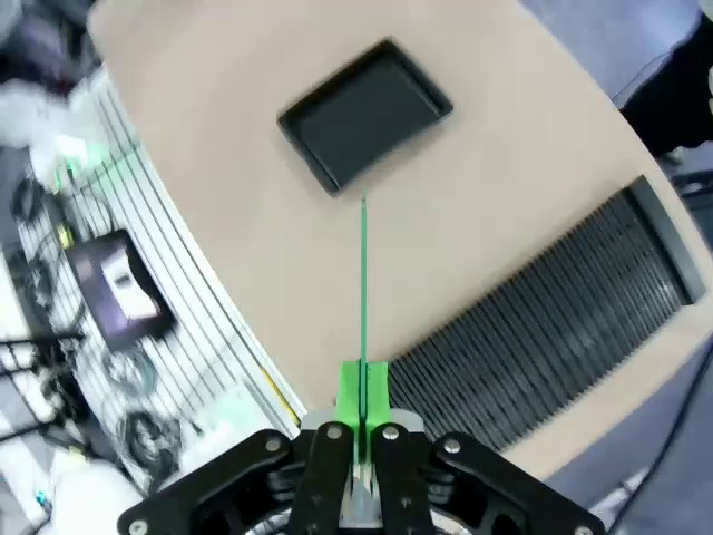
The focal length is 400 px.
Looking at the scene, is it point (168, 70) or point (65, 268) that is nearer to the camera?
point (168, 70)

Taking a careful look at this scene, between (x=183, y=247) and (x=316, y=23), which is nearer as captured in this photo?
(x=316, y=23)

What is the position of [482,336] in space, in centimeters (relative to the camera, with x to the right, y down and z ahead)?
(15.3, 7.1, 46.1)

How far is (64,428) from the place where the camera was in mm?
751

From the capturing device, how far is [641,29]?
1.226 m

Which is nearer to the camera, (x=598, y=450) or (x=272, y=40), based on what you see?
(x=272, y=40)

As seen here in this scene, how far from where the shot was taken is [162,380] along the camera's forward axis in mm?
724

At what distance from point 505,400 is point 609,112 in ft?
1.381

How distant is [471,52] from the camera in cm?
47.9

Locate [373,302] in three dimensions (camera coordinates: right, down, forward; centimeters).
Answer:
(2.2, 3.2, 50.6)

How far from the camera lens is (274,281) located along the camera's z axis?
528mm

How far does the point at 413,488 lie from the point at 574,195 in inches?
19.28

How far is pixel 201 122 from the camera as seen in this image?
1.796 ft

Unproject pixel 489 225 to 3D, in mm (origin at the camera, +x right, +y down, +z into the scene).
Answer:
(168, -65, 481)

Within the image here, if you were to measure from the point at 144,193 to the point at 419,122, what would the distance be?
0.567 m

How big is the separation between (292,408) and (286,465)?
2.012ft

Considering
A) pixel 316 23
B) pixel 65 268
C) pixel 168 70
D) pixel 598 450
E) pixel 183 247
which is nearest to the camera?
pixel 316 23

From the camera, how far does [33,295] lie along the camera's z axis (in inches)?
30.14

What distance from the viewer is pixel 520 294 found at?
0.452 meters

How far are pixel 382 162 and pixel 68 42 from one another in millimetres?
2115

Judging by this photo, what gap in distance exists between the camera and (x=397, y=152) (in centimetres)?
49.9

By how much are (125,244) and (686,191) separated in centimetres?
169.9

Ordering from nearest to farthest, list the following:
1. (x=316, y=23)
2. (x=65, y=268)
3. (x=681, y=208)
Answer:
(x=681, y=208) < (x=316, y=23) < (x=65, y=268)
